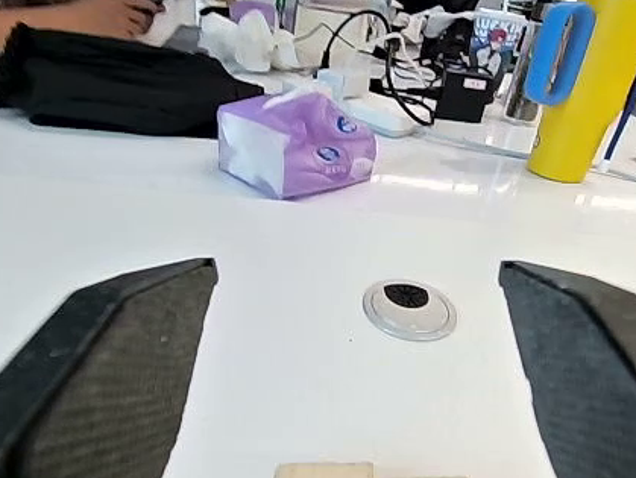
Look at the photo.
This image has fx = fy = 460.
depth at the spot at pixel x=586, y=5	43.7 cm
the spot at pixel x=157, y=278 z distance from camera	7.8 cm
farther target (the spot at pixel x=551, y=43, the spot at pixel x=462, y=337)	the spot at pixel x=551, y=43
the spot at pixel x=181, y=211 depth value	36.0 cm
